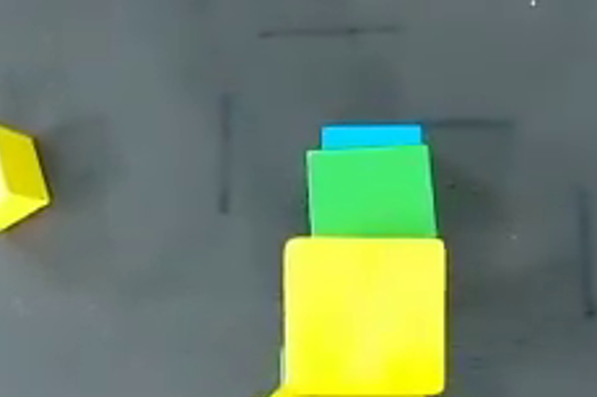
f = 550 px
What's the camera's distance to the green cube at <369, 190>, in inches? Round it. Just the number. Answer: 5
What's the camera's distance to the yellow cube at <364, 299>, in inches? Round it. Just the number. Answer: 4
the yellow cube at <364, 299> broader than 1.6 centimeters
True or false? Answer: true
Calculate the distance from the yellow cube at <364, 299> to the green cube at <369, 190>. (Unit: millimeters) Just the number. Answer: 38
